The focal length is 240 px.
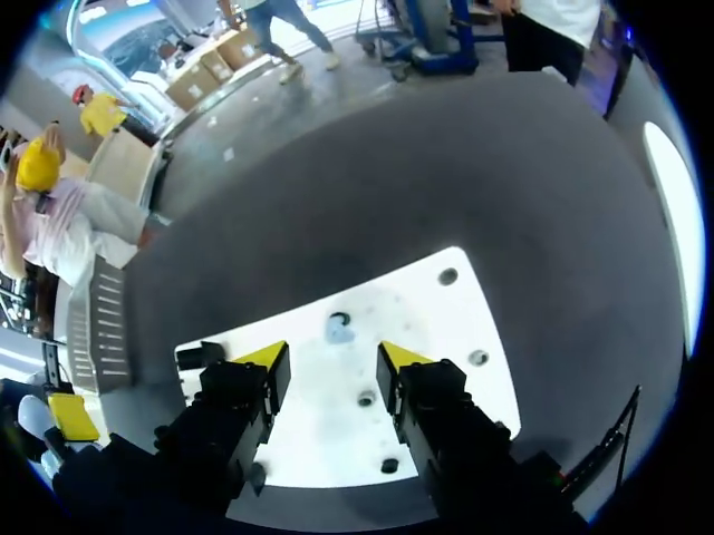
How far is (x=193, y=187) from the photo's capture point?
4.624 feet

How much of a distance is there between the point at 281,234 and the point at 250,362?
0.452 feet

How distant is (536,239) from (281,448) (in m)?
0.269

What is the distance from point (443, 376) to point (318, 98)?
1675mm

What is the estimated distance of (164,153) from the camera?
1773 mm

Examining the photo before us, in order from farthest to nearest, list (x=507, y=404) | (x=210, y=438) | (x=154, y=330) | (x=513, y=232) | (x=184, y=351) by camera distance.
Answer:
(x=154, y=330) > (x=184, y=351) > (x=513, y=232) > (x=507, y=404) > (x=210, y=438)

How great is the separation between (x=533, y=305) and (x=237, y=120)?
6.838 feet

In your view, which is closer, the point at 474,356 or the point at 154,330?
the point at 474,356

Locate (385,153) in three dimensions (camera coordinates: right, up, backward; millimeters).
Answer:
(39, 100, -202)

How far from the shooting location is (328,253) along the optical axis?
189 millimetres

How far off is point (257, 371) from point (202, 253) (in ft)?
0.670

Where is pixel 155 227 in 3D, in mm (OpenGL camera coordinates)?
(-829, 143, -794)

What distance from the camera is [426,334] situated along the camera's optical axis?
0.145 metres

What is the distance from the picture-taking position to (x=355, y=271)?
178 millimetres

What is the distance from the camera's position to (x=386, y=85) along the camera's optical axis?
3.831 feet

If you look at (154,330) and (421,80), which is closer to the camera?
(154,330)

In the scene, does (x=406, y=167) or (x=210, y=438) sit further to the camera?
(x=406, y=167)

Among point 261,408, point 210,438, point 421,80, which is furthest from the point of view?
point 421,80

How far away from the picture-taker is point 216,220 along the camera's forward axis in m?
0.243

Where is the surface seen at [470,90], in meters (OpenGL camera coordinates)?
(0.149, 0.200, -0.195)

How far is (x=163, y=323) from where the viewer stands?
22.8 centimetres

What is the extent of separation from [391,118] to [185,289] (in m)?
0.296

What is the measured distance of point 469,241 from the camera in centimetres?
15.9
